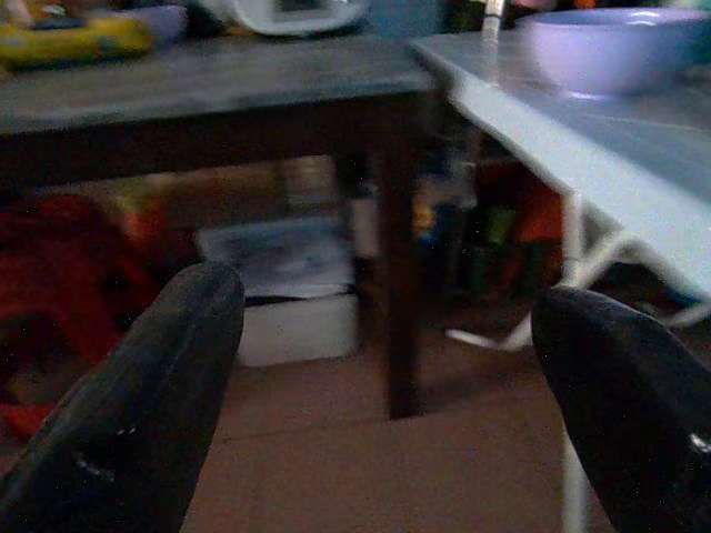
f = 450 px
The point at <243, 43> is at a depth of 0.85m.
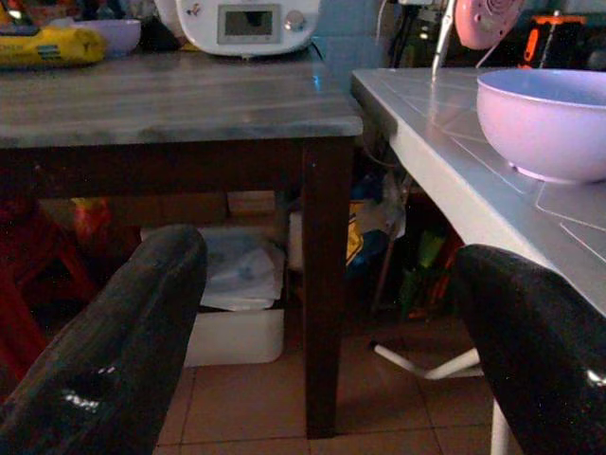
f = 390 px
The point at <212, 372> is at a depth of 0.95m.
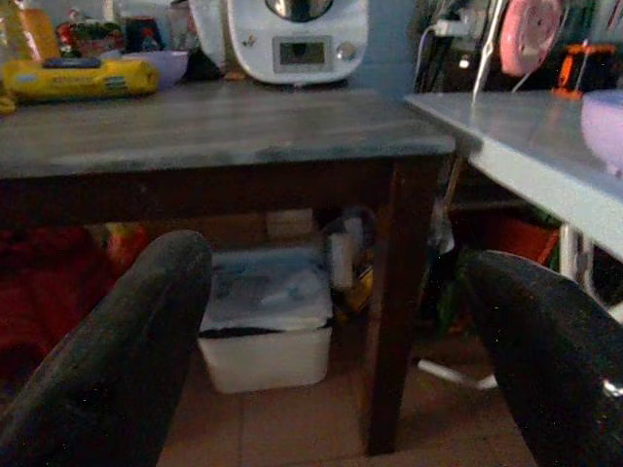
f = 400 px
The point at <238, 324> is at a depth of 0.83m.
